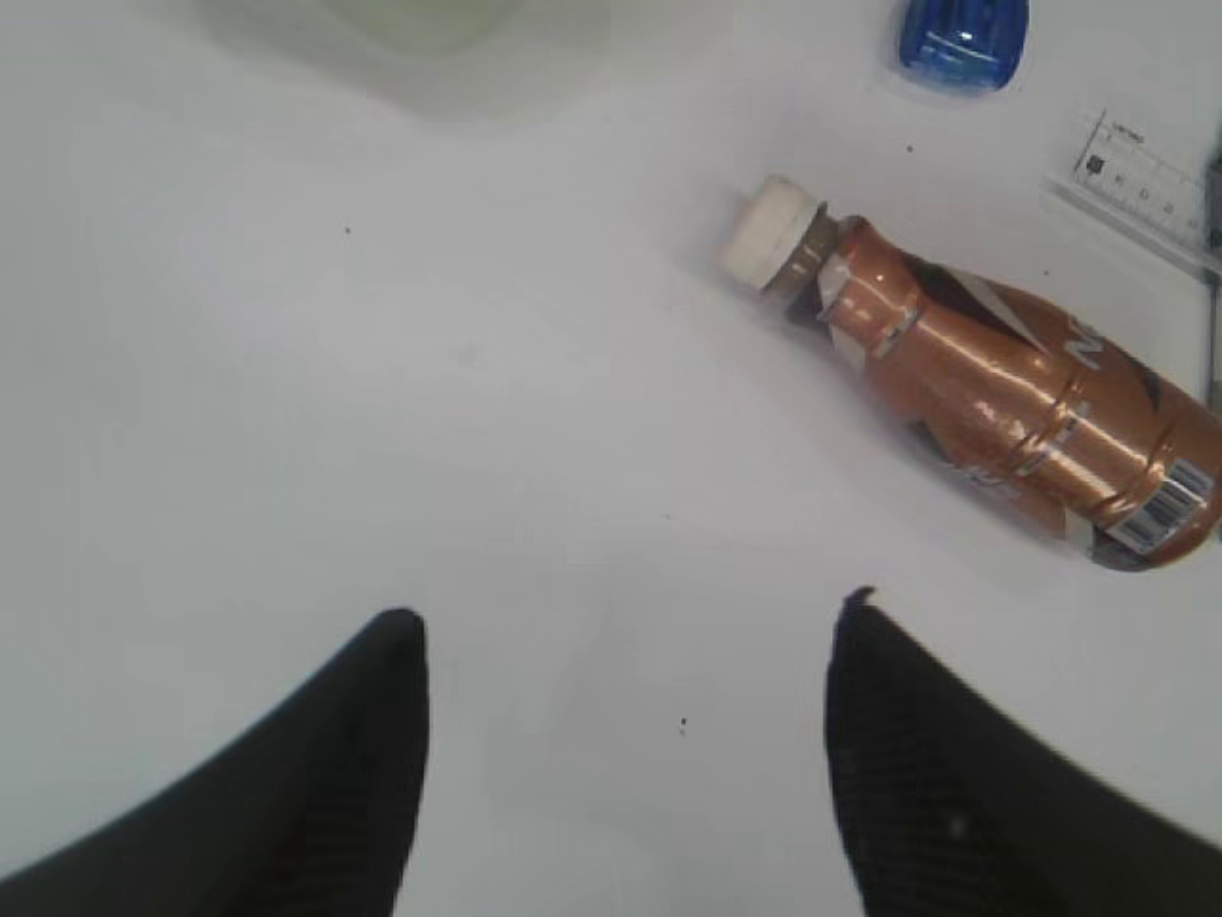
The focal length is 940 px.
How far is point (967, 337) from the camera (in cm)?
26.5
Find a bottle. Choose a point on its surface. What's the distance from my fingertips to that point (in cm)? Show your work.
Where the fingertips would meet: pixel (629, 674), depth ≈ 12.0 cm
Bottle: pixel (1016, 392), depth ≈ 26.3 cm
Forward = object depth − fingertip depth = 26.3 − 12.0 = 14.3 cm
Right of the fingertips ≈ 11.0 cm
Down from the fingertips ≈ -4.1 cm
Straight-line distance = √(forward² + right² + down²) = √(14.3² + 11.0² + (-4.1)²) = 18.5 cm
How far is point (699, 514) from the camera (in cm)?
30.7
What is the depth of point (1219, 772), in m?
0.328
